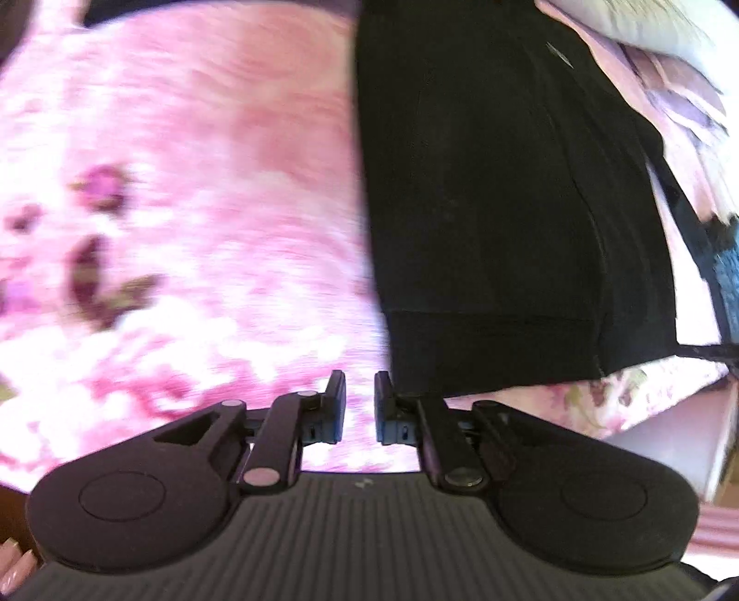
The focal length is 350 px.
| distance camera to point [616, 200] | 0.33 m |
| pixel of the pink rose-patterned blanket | [208, 162] |
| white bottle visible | no |
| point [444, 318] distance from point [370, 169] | 0.11 m |
